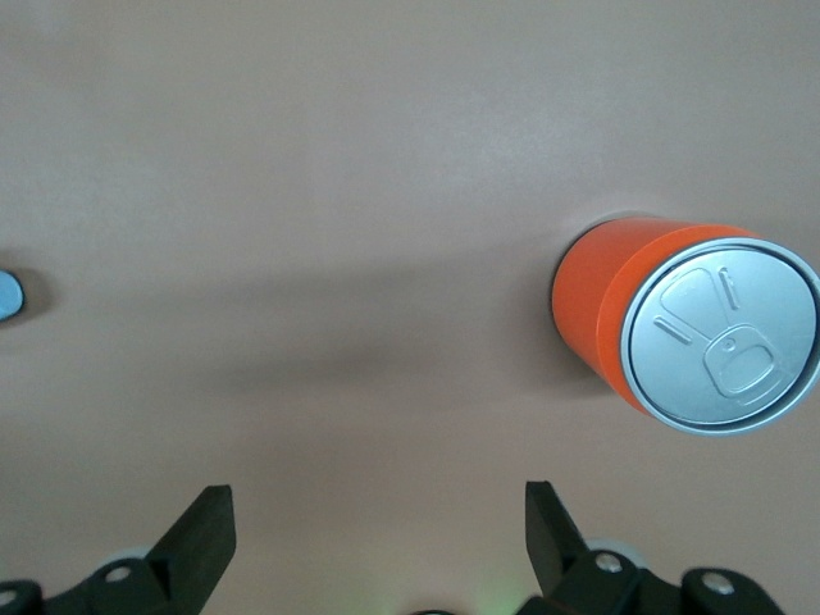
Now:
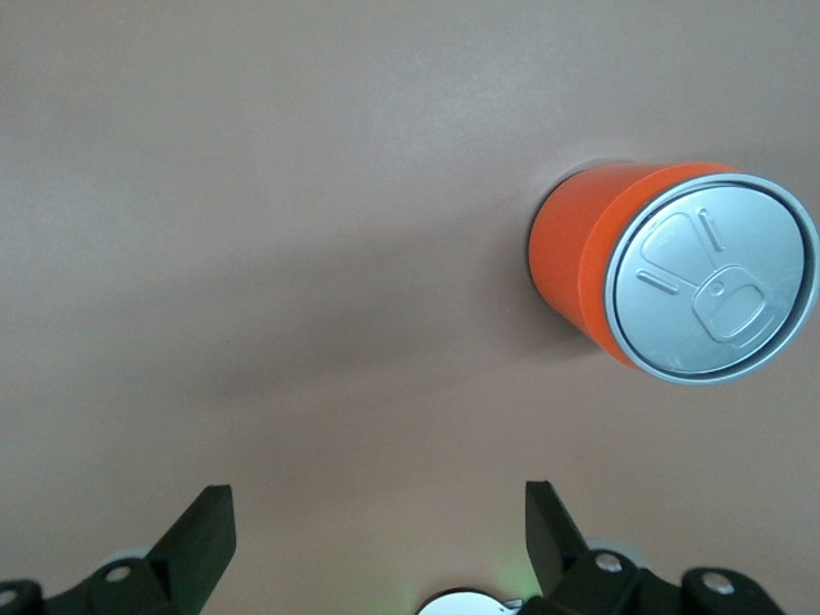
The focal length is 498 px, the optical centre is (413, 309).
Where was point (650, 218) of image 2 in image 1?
[672, 269]
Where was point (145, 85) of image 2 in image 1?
[221, 86]
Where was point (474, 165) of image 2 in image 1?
[512, 201]
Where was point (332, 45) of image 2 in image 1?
[397, 73]
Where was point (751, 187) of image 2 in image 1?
[772, 254]
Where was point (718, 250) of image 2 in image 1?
[733, 308]
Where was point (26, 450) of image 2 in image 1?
[49, 407]
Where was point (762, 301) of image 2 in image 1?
[771, 363]
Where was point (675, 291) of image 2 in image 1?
[689, 341]
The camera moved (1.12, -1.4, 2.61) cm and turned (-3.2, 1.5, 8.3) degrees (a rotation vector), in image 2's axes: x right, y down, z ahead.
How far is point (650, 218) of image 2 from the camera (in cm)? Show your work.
In image 1: (672, 269)
Lens distortion: small
Without the rotation = (672, 269) rotated by (3.2, -1.5, -8.3) degrees = (647, 206)
Disparity in y = 206 − 218 = -12 px
Pixels from centre = 206 − 309 = -103 px
Depth = (focal length × move down − pixels from centre × move ahead) ÷ disparity = (498 × (-1.4) − (-103) × 2.61) ÷ (-12) = (-697.2 − (-268.83)) ÷ (-12) = -428.37 ÷ (-12) = 35.7 cm
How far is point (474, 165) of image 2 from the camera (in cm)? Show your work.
In image 1: (512, 201)
Lens distortion: small
Without the rotation = (512, 201) rotated by (3.2, -1.5, -8.3) degrees = (481, 160)
Disparity in x = 481 − 474 = 7 px, too small to triangulate
Estimated depth ≈ 54.5 cm
